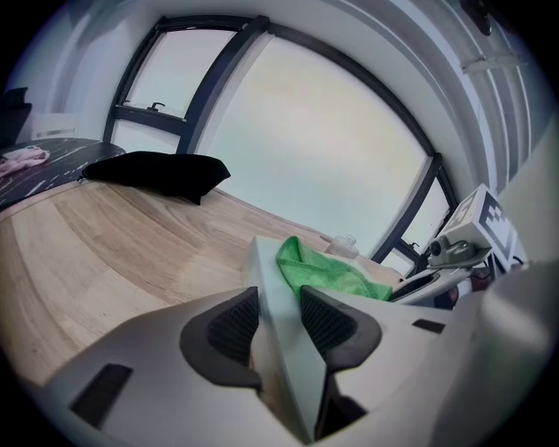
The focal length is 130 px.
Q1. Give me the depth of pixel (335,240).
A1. 29.6 centimetres

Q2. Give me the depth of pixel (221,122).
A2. 63.4 centimetres

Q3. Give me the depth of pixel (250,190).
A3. 80.6 centimetres

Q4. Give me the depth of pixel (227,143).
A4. 68.6 centimetres

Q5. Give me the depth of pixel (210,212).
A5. 26.1 centimetres

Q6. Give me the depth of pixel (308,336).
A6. 9.5 centimetres

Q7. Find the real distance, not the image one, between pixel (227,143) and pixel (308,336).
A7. 88.6 centimetres

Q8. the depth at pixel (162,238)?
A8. 14.6 centimetres

